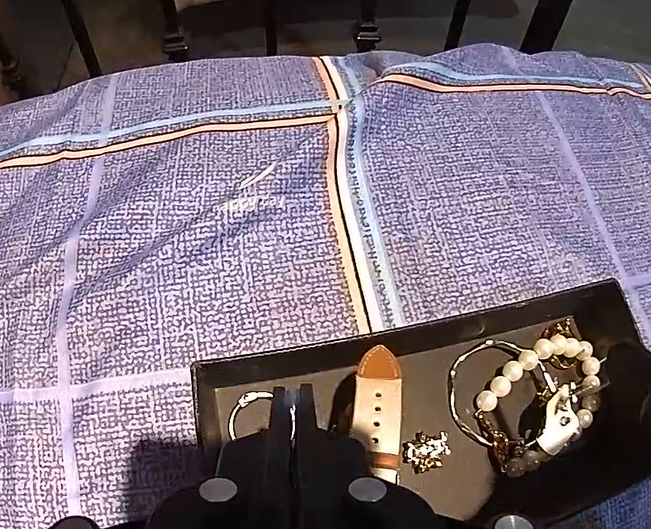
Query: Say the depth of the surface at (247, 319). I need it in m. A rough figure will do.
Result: 0.22 m
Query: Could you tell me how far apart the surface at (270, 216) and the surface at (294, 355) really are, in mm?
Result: 88 mm
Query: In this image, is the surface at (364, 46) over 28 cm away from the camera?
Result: Yes
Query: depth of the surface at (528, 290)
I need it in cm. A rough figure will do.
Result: 24 cm
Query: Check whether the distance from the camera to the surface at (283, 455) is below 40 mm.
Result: No
